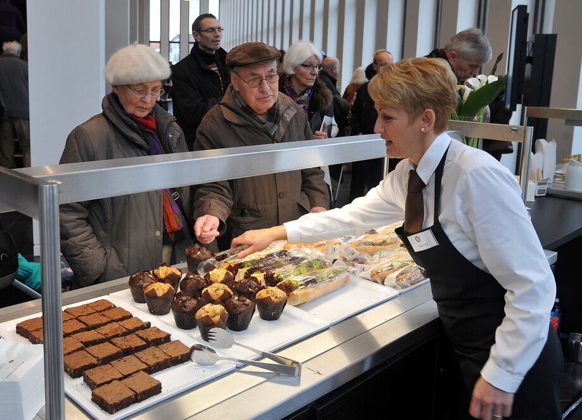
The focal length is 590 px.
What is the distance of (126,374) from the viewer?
4.47ft

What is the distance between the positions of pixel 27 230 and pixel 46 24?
2.05 m

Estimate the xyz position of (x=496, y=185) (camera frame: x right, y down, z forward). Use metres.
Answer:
(0.54, -0.06, 1.55)

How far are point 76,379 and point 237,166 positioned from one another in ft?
2.06

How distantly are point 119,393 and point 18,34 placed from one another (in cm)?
720

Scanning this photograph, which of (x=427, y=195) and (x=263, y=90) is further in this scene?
(x=263, y=90)

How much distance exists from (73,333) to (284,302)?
1.92 feet

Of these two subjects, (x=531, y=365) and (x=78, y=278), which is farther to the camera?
(x=78, y=278)

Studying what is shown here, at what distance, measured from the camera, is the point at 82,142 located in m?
2.43

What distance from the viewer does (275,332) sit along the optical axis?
1664mm

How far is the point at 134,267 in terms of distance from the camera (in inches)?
97.8

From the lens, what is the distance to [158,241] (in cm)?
253

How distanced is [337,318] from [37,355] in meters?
0.86

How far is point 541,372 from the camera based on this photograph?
1714 millimetres

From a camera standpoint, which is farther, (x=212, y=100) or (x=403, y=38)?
(x=403, y=38)

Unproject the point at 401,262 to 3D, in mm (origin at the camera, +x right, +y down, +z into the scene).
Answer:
(413, 195, 2199)

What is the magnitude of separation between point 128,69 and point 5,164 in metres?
5.51

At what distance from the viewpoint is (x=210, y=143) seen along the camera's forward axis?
2.77 meters

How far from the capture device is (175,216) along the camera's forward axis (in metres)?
2.63

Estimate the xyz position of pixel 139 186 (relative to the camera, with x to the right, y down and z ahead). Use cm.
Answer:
(-31, -5, 122)

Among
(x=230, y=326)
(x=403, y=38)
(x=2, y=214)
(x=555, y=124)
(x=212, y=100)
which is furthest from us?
(x=403, y=38)

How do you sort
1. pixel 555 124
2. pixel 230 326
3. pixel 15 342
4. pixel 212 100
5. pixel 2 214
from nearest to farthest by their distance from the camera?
pixel 15 342 → pixel 230 326 → pixel 212 100 → pixel 2 214 → pixel 555 124

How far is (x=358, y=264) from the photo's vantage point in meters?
2.17
